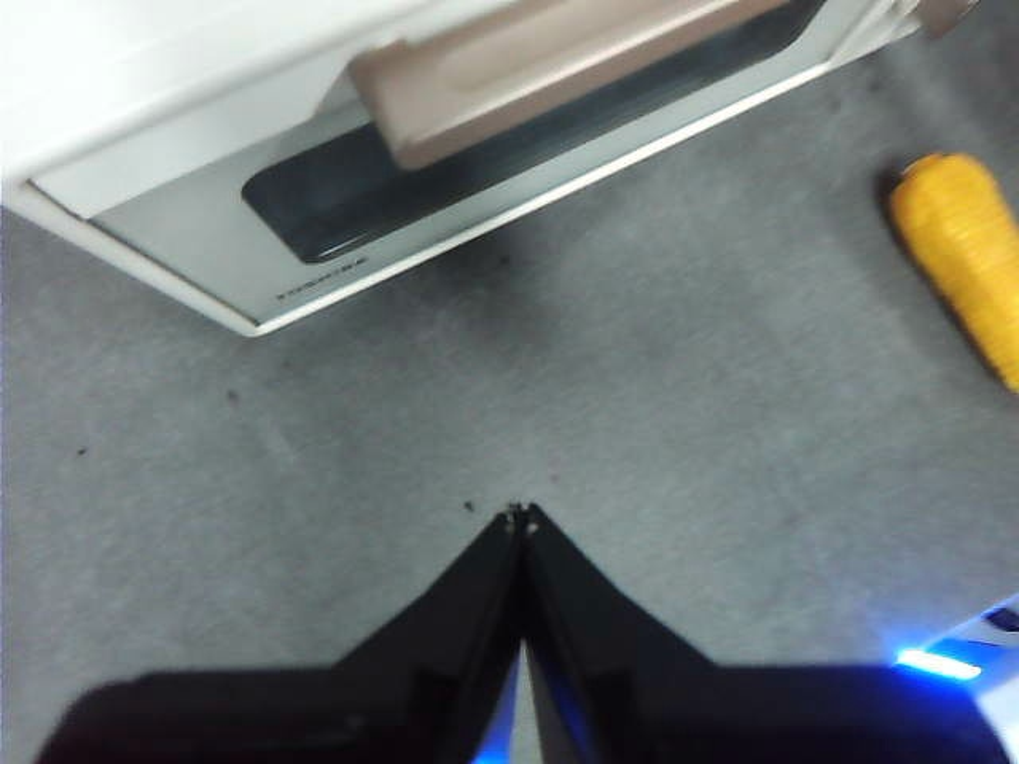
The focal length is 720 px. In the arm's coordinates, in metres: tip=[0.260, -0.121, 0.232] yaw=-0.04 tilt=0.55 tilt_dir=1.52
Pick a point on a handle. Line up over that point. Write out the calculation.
Handle: pixel (558, 72)
Going straight down, the gripper lands at: (521, 536)
Gap right in the image: about 0.008 m
Gap up in the image: about 0.108 m
Image right, in the arm's axes = (cos(yaw), sin(yaw)) = (cos(-0.04), sin(-0.04)) = (0.999, -0.040)
Image up, in the arm's axes = (-sin(yaw), cos(yaw)) = (0.040, 0.999)
Move = gap right * image right + gap up * image up = 0.008 * (0.999, -0.040) + 0.108 * (0.040, 0.999) = (0.012, 0.108) m
Goal = tip + move = (0.260, -0.121) + (0.012, 0.108) = (0.272, -0.013) m
Distance to move = sqrt(0.012^2 + 0.108^2) = 0.109 m
Lined up before the move (within 0.02 m)? 0.109 >= 0.02, so no
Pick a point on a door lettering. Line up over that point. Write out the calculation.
Door lettering: pixel (324, 277)
Going straight down, the gripper lands at: (521, 536)
Gap right in the image: about -0.080 m
Gap up in the image: about 0.104 m
Image right, in the arm's axes = (cos(yaw), sin(yaw)) = (cos(-0.04), sin(-0.04)) = (0.999, -0.040)
Image up, in the arm's axes = (-sin(yaw), cos(yaw)) = (0.040, 0.999)
Move = gap right * image right + gap up * image up = -0.080 * (0.999, -0.040) + 0.104 * (0.040, 0.999) = (-0.076, 0.107) m
Goal = tip + move = (0.260, -0.121) + (-0.076, 0.107) = (0.184, -0.014) m
Distance to move = sqrt((-0.076)^2 + 0.107^2) = 0.131 m
Lined up before the move (within 0.02 m)? 0.131 >= 0.02, so no
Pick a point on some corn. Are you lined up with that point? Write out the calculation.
Corn: pixel (962, 263)
Going straight down, the gripper lands at: (521, 536)
Gap right in the image: about 0.208 m
Gap up in the image: about 0.125 m
Image right, in the arm's axes = (cos(yaw), sin(yaw)) = (cos(-0.04), sin(-0.04)) = (0.999, -0.040)
Image up, in the arm's axes = (-sin(yaw), cos(yaw)) = (0.040, 0.999)
Move = gap right * image right + gap up * image up = 0.208 * (0.999, -0.040) + 0.125 * (0.040, 0.999) = (0.213, 0.117) m
Goal = tip + move = (0.260, -0.121) + (0.213, 0.117) = (0.473, -0.004) m
Distance to move = sqrt(0.213^2 + 0.117^2) = 0.243 m
Lined up (within 0.02 m)? 0.243 >= 0.02, so no
